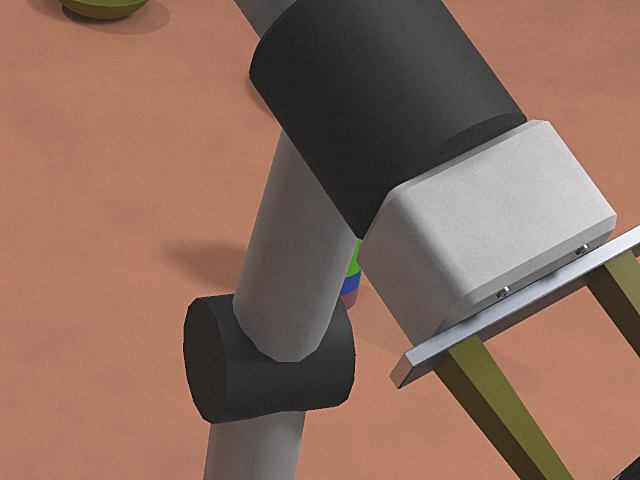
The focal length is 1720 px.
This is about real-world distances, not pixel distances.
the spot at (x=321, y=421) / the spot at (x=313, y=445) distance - 2.6 centimeters
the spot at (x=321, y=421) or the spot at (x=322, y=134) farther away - the spot at (x=321, y=421)
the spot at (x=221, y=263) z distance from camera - 122.6 centimeters
